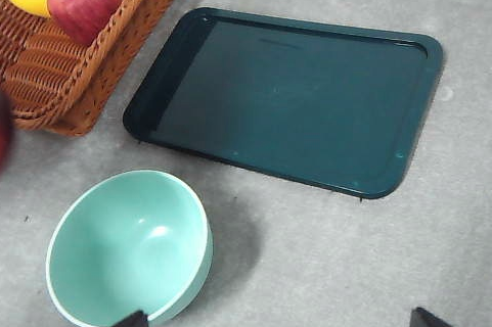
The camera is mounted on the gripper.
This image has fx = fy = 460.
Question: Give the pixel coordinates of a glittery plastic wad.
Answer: The camera can't see the glittery plastic wad from here.

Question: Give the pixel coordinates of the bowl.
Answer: (129, 247)

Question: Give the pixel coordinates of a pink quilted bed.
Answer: I can't spot any pink quilted bed.

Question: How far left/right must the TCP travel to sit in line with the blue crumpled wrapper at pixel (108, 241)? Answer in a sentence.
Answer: No blue crumpled wrapper in view, so I can't say.

